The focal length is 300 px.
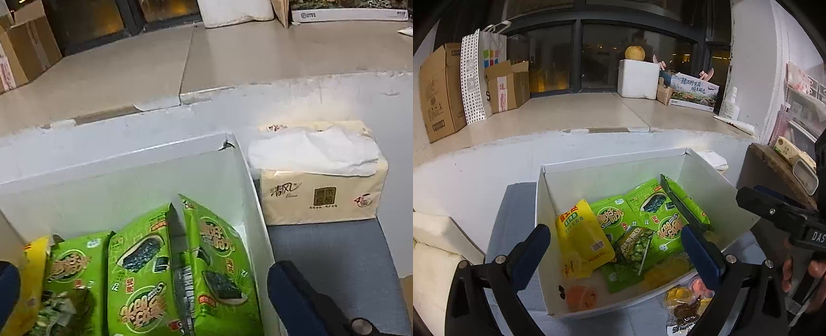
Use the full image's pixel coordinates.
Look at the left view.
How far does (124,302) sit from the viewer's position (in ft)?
0.765

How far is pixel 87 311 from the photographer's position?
225mm

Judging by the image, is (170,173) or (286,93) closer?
(170,173)

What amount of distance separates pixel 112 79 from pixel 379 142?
0.411m

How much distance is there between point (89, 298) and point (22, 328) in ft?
0.265

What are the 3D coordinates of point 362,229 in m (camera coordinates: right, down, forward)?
(0.174, 0.064, 0.293)

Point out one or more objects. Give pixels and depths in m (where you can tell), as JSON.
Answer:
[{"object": "white box", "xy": [243, 172]}, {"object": "tissue pack", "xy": [322, 181], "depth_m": 0.274}]

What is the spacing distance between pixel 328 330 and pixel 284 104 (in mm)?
290

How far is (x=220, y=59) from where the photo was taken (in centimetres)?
42.0

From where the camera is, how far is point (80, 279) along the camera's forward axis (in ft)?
0.835

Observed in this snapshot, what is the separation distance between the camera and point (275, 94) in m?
0.326

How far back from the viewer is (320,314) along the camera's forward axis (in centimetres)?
7.7

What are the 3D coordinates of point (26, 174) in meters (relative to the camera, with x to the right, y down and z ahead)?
(-0.275, 0.009, 0.404)

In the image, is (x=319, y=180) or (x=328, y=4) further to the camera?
(x=328, y=4)

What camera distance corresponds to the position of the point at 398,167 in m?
0.370

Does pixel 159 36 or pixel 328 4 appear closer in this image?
pixel 328 4

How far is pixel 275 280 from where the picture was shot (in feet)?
0.335

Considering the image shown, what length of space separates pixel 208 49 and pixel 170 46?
115mm
